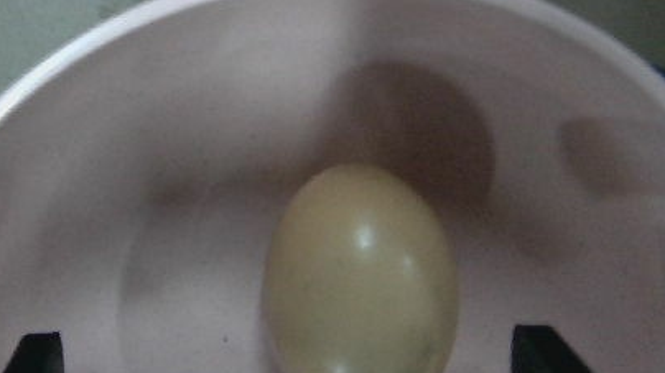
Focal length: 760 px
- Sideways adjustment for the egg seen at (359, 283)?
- right 16 mm
